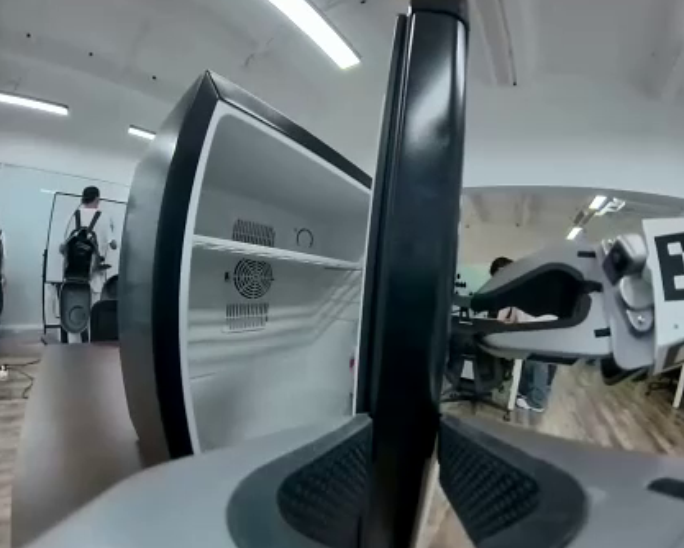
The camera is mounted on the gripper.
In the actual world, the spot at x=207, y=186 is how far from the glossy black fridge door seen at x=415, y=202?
~0.368 m
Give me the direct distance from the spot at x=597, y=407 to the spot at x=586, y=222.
My estimate is 4.028 m.
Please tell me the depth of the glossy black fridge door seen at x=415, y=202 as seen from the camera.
Looks like 0.096 m.
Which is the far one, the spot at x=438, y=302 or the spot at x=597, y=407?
Farther: the spot at x=597, y=407
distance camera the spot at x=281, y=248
Estimated at 0.530 m.
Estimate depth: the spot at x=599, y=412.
About 1.523 m.
